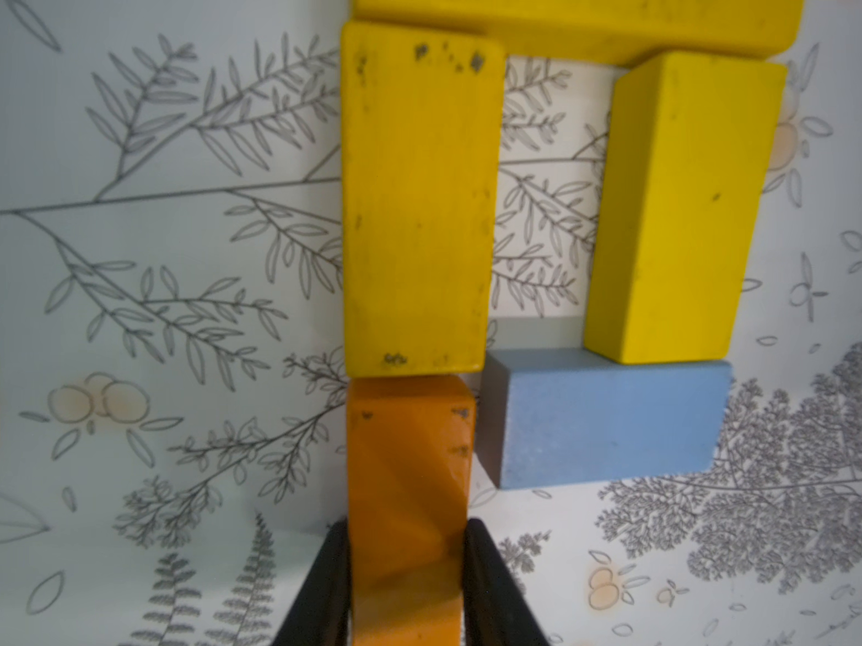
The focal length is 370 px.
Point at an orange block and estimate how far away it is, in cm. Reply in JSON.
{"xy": [407, 457], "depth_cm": 7.8}
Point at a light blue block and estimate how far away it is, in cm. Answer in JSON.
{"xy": [604, 424], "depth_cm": 8.7}
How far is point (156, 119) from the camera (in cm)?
7.1
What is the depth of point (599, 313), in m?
0.09
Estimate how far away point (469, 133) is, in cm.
6.8
